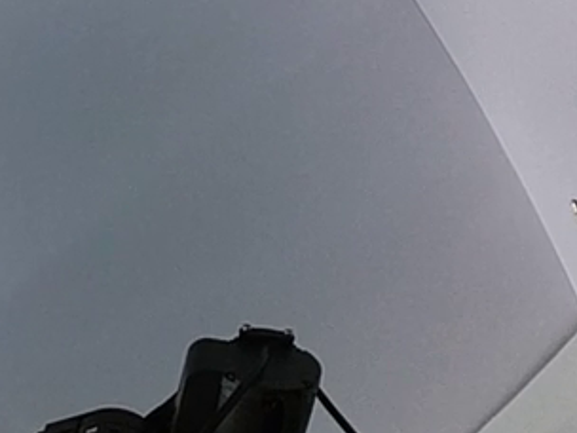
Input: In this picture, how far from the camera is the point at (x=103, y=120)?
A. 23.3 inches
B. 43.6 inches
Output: A
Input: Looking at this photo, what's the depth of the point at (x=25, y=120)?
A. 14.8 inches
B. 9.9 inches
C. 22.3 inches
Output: C
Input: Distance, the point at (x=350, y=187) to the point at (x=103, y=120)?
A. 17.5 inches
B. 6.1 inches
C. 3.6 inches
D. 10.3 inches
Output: D
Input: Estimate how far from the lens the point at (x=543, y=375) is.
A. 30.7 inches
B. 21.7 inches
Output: A
